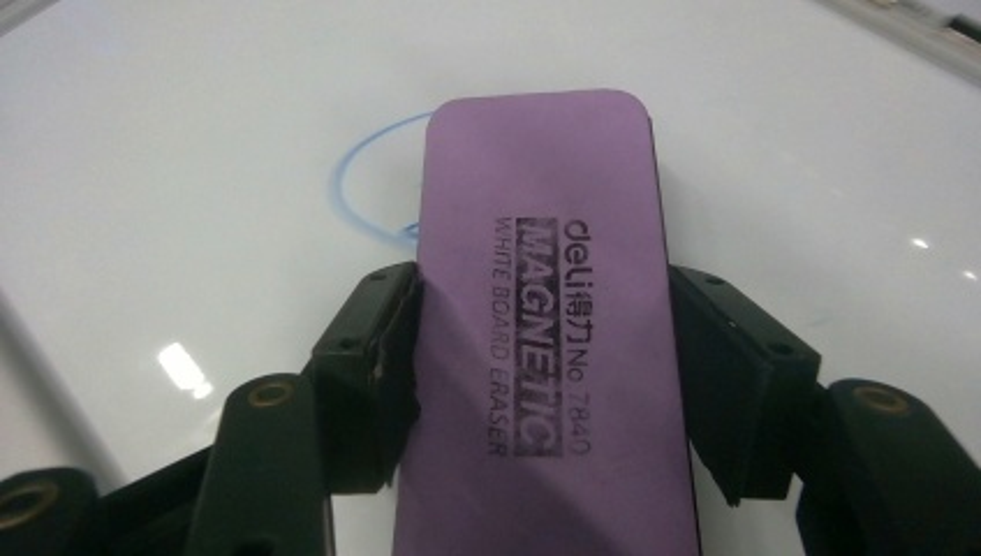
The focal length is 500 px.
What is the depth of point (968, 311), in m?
0.121
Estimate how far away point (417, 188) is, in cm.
14.1
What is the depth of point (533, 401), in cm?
8.0
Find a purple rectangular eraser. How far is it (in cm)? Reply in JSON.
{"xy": [547, 471], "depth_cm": 7.6}
